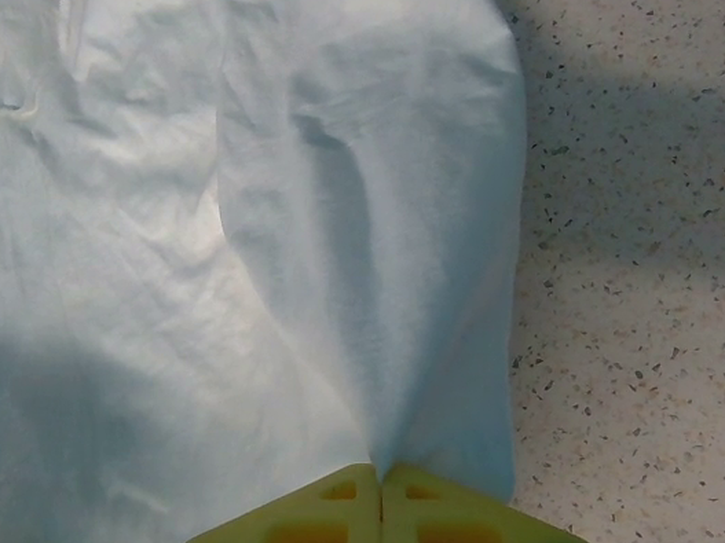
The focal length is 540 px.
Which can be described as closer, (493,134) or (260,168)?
(493,134)

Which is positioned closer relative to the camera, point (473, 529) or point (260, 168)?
point (473, 529)

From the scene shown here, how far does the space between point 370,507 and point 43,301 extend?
361mm

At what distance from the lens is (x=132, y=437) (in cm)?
30.6

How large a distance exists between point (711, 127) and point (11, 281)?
16.89 inches

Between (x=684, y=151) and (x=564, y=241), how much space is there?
0.06 m

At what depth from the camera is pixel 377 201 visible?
22.5 cm

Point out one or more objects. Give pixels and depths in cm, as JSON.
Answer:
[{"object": "cloth", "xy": [207, 231], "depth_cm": 31.3}]

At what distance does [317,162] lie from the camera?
0.25 m

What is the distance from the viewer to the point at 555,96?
0.808 feet

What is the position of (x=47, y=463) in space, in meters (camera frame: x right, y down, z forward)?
(-0.195, 0.119, 0.330)

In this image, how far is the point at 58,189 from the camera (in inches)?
15.08

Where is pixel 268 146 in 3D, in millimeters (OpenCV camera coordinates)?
(-47, -64, 278)

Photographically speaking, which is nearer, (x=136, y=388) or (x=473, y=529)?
(x=473, y=529)

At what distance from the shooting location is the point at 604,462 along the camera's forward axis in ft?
0.67

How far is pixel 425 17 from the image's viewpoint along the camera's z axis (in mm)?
256

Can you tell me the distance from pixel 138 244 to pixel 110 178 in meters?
0.06

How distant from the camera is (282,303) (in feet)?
0.78
